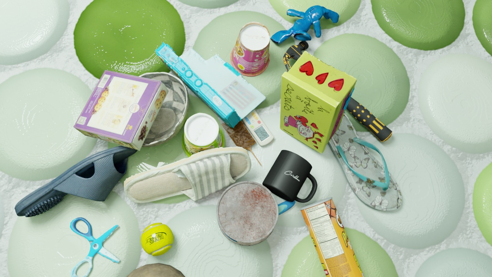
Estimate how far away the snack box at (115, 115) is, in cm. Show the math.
Opposite edges: (136, 76), (106, 141)
Real size across the view ≈ 14.6 cm
Size in the image = √((136 - 106)² + (141 - 76)²) = 72 px
Focal length ≈ 350 px
Depth = focal length · real size / size in the image = 350 · 14.6 / 72 = 71.0 cm
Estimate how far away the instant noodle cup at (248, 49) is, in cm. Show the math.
Opposite edges: (250, 22), (250, 76)
Real size across the view ≈ 12.7 cm
Size in the image = 76 - 22 = 54 px
Depth = focal length · real size / size in the image = 350 · 12.7 / 54 = 82.3 cm
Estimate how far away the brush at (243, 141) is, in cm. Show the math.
Opposite edges: (222, 123), (261, 165)
Real size across the view ≈ 13.1 cm
Size in the image = √((261 - 222)² + (165 - 123)²) = 57 px
Depth = focal length · real size / size in the image = 350 · 13.1 / 57 = 80.4 cm
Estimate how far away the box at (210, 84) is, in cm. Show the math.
Opposite edges: (163, 42), (241, 119)
Real size across the view ≈ 25.1 cm
Size in the image = √((241 - 163)² + (119 - 42)²) = 110 px
Depth = focal length · real size / size in the image = 350 · 25.1 / 110 = 79.9 cm
